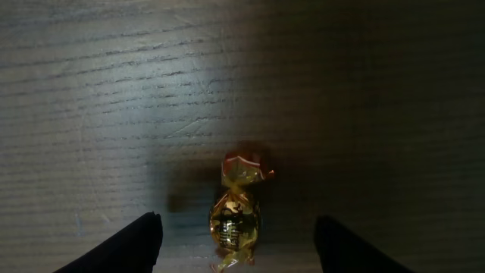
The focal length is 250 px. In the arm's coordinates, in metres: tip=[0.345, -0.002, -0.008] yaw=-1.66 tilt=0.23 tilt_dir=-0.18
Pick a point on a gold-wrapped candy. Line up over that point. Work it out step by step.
Gold-wrapped candy: at (236, 214)
Going straight down, the gripper lands at: (241, 215)
Error right in the picture ≈ -0.002 m
Error up in the picture ≈ 0.003 m
Picture right, in the arm's axes = (cos(yaw), sin(yaw)) = (cos(-1.66), sin(-1.66)) = (-0.089, -0.996)
Picture up, in the arm's axes = (-sin(yaw), cos(yaw)) = (0.996, -0.089)
Move = error right × picture right + error up × picture up = -0.002 × (-0.089, -0.996) + 0.003 × (0.996, -0.089) = (0.003, 0.002) m
New position = tip + move = (0.345, -0.002) + (0.003, 0.002) = (0.348, 0.000) m
Length of the move = √(0.003² + 0.002²) = 0.004 m
Lined up before the move (within 0.02 m)? 0.004 < 0.02, so yes
